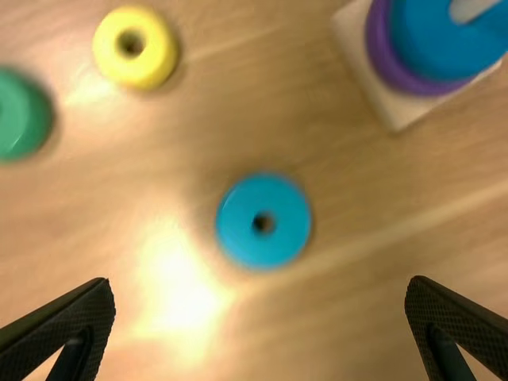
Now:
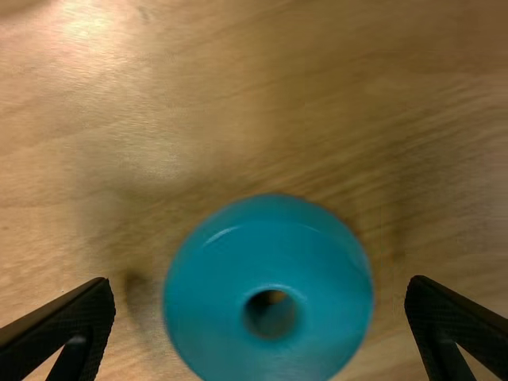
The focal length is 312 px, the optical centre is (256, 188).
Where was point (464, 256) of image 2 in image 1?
[360, 205]
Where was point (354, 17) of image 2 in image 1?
[305, 98]
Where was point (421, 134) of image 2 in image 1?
[335, 147]
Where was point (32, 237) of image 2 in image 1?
[157, 188]
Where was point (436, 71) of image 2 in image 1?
[340, 120]
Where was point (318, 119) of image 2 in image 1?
[291, 139]
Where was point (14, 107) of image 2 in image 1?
[160, 128]
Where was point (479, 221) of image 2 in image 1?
[365, 188]
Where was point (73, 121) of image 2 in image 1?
[184, 135]
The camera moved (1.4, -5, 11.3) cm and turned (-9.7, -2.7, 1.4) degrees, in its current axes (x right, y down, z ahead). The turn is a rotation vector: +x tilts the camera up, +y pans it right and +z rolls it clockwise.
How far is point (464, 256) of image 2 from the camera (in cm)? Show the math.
Same point in image 1: (360, 205)
Lens distortion: small
Corrected for the turn = (360, 205) rotated by (9.7, 2.7, -1.4) degrees = (377, 149)
Disparity in y = 149 − 256 = -107 px
Pixels from centre = 149 − 188 = -39 px
Depth = (focal length × move down − pixels from centre × move ahead) ÷ disparity = (312 × (-5) − (-39) × 11.3) ÷ (-107) = (-1560 − (-440.7)) ÷ (-107) = -1119.3 ÷ (-107) = 10.5 cm
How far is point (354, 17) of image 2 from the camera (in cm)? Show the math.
Same point in image 1: (305, 98)
Lens distortion: small
Corrected for the turn = (305, 98) rotated by (9.7, 2.7, -1.4) degrees = (321, 35)
Disparity in x = 321 − 354 = -33 px
Pixels from centre = 321 − 256 = 65 px
Depth = (focal length × move right − pixels from centre × move ahead) ÷ disparity = (312 × 1.4 − 65 × 11.3) ÷ (-33) = (436.8 − 734.5) ÷ (-33) = -297.7 ÷ (-33) = 9.0 cm
